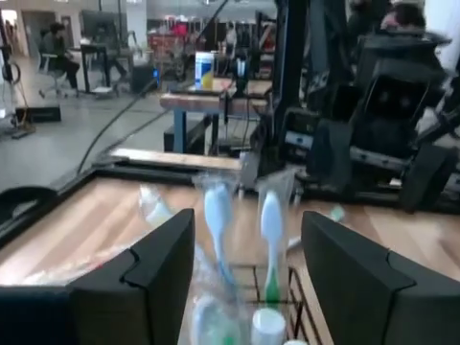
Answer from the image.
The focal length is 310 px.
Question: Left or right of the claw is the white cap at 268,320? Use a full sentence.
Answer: In this image, the white cap at 268,320 sits on the gripper's right.

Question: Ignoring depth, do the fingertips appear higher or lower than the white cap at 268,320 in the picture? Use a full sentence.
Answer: The fingertips are higher in the picture.

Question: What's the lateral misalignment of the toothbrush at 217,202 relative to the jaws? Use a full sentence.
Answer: Lining my fingers up with the toothbrush at 217,202 takes a sideways move of 1.3 cm to the left.

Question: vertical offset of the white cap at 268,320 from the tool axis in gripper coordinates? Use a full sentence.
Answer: For the arm to point straight at the white cap at 268,320, its up/down shift in the gripper's own frame is 10.9 cm down.

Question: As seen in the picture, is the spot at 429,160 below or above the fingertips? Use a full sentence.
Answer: The spot at 429,160 appears above the fingertips in the picture.

